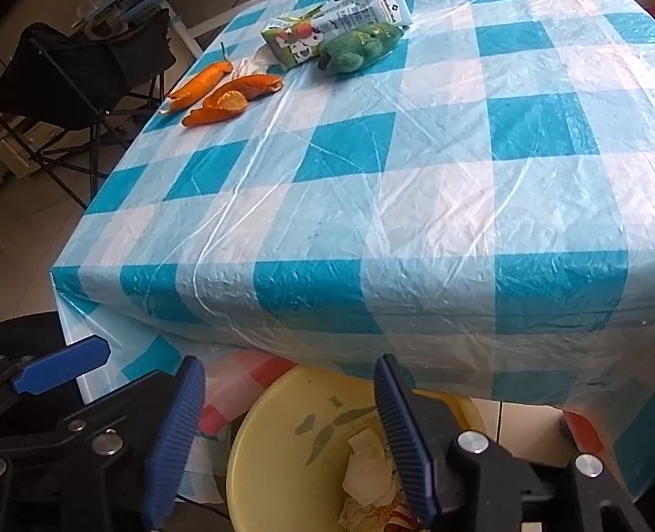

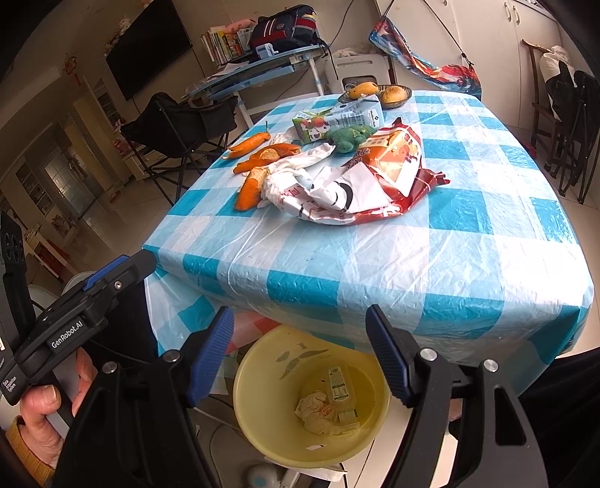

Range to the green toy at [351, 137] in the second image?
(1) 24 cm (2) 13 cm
1
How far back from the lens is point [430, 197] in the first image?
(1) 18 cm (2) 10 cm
1
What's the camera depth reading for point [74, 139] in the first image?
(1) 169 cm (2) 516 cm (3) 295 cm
1
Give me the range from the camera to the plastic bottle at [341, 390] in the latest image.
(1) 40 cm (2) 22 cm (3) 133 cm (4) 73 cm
1
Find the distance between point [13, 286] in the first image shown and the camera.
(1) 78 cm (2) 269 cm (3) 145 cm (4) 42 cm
3
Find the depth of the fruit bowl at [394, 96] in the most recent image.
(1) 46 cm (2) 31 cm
2
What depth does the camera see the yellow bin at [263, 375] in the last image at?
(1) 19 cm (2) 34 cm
2
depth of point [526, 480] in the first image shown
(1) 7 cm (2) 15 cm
1
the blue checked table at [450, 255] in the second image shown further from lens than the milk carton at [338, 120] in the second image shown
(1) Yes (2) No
2
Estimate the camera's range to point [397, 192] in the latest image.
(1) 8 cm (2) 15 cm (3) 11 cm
2
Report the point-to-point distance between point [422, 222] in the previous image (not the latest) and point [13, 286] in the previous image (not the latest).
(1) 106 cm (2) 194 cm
2
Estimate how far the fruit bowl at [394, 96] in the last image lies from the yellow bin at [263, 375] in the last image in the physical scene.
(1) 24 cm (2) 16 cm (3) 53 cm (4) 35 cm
3
